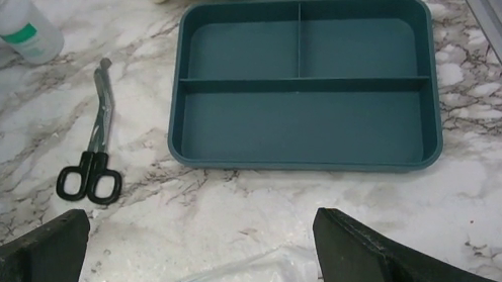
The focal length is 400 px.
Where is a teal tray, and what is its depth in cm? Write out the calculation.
Location: (289, 84)
Opposite edges: (175, 82), (436, 82)
Size in the image = 436 - 175 = 261 px
True size ≈ 21.4 cm
Distance from the camera = focal length · true size / size in the image = 400 · 21.4 / 261 = 32.8 cm
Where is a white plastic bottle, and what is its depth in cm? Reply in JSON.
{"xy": [10, 13], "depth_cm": 34.3}
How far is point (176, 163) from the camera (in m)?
0.358
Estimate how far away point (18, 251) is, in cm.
10.1
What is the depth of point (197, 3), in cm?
36.7
